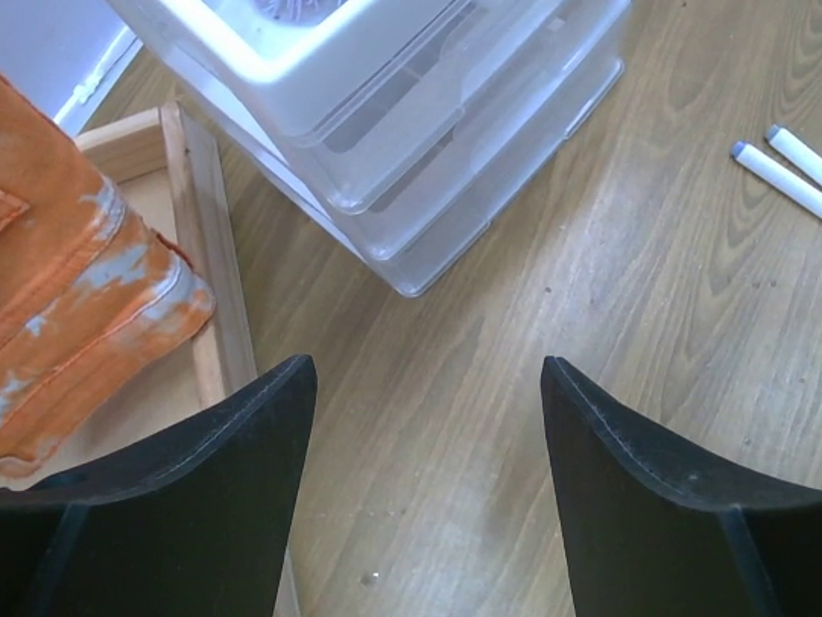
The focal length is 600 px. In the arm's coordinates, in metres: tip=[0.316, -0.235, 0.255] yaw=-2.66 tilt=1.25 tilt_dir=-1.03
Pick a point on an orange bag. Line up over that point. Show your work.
Orange bag: pixel (78, 297)
Spot straight below the gripper: (506, 461)
Offset right in the picture ≈ -0.202 m
Offset up in the picture ≈ 0.069 m
Picture right, in the arm's axes = (cos(yaw), sin(yaw)) = (cos(-2.66), sin(-2.66)) = (-0.886, -0.463)
Picture up, in the arm's axes = (-sin(yaw), cos(yaw)) = (0.463, -0.886)
Move = offset right * picture right + offset up * picture up = -0.202 * (-0.886, -0.463) + 0.069 * (0.463, -0.886) = (0.211, 0.032) m
New position = tip + move = (0.316, -0.235) + (0.211, 0.032) = (0.527, -0.203) m
Length of the move = sqrt(0.211^2 + 0.032^2) = 0.213 m
Lined up to begin with (within 0.02 m)? 0.213 >= 0.02, so no
